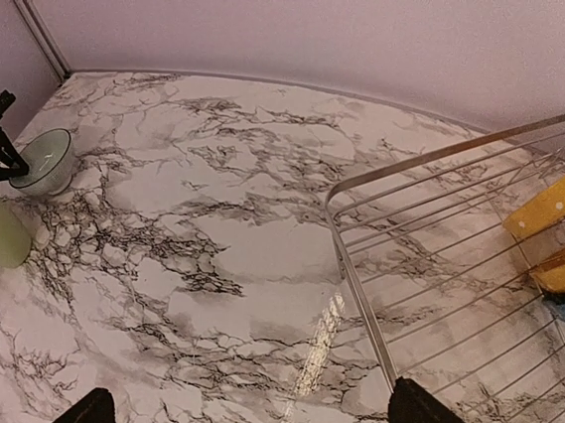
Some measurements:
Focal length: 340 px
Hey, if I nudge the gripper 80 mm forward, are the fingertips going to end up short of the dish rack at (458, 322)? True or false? true
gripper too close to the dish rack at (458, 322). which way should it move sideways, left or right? left
